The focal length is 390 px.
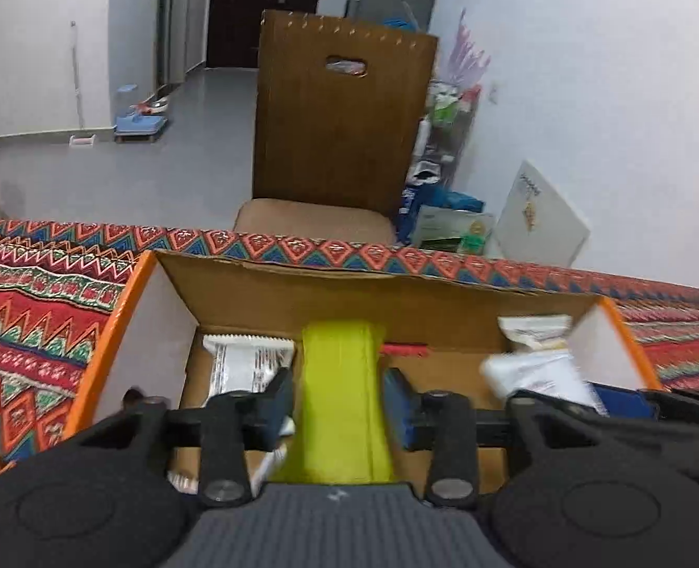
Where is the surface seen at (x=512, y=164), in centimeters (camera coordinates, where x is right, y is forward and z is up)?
(59.0, 127.5, 42.8)

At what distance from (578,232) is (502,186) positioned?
482 millimetres

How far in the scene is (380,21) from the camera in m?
2.147

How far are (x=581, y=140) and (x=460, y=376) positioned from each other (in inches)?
38.69

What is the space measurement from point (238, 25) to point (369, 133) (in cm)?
374.0

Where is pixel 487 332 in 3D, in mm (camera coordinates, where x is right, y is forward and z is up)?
(101, 270, -35)

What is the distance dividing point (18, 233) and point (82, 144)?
233.0 cm

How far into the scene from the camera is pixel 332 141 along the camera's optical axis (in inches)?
32.85

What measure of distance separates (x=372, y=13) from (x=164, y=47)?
1820mm

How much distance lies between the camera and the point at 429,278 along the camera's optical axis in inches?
9.31

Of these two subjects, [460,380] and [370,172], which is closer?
[460,380]

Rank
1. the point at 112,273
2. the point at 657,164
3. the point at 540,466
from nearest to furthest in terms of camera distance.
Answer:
the point at 540,466 → the point at 112,273 → the point at 657,164

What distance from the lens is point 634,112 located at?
690 mm

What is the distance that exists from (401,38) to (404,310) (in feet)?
2.476

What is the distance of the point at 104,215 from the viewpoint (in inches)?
59.26

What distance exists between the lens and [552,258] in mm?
1024

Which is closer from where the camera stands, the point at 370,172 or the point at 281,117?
the point at 281,117

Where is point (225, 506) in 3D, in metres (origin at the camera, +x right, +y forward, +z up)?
(-0.020, 0.055, -0.037)

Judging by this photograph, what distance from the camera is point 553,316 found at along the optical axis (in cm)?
26.6

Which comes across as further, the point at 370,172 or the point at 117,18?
the point at 117,18

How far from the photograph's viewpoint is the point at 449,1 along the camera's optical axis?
1798 millimetres

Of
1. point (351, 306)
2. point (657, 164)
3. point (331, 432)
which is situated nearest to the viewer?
point (331, 432)

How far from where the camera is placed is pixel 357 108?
2.620ft
